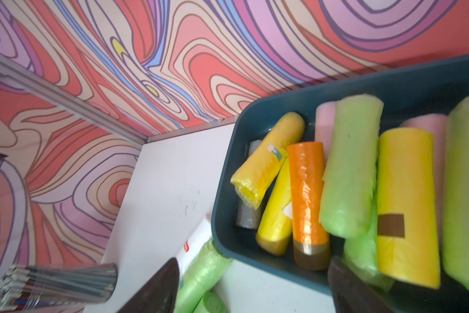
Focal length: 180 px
State the lateral offset of the orange roll near (311,251) with respect to the gripper tips. (Unit: cm) Just the number. Count right as positive. Answer: 7.2
By how much should the gripper move forward to bring its tips level with the yellow roll near (408,257), in cm? Just the number. Answer: 4.4
Please say whether the yellow roll near (408,257) lies to the right of the robot's hand. Reply YES or NO. Answer: YES.
left/right + up/down from the gripper's centerline to the dark teal storage box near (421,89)
(Unit: cm) Just the number. Positive means right and down. Answer: 21.3, -6.2
How far from the tips of my gripper is the paler green roll near (350,174), in cm? Just the number. Answer: 15.3
Is the dark teal storage box beyond where the jaws end up after a 44 cm advance along their pointing direction? Reply YES or NO. Answer: NO.
